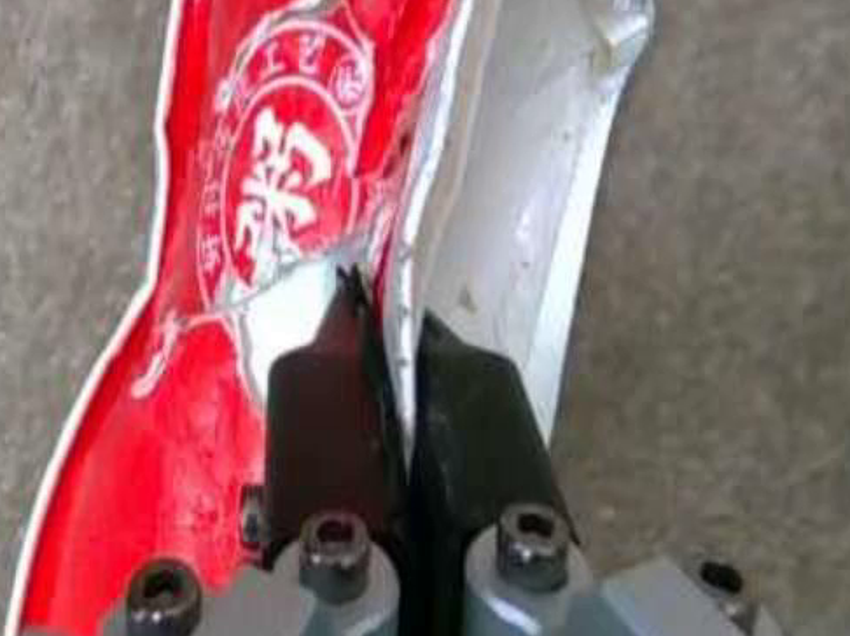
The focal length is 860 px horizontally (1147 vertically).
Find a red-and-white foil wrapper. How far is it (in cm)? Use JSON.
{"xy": [413, 11], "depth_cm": 13.8}
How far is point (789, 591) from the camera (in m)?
0.150
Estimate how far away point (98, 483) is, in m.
0.167
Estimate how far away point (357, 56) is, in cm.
14.1
